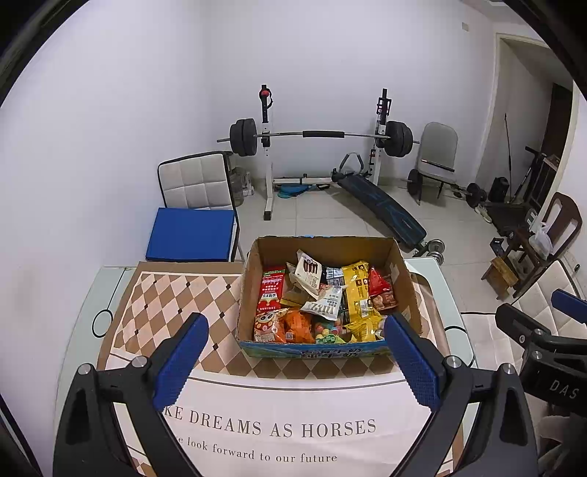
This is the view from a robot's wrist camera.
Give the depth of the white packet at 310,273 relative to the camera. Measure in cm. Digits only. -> 45.8
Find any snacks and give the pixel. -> 323,301
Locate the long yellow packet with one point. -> 358,290
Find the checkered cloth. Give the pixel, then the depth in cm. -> 175,294, 50.2 cm
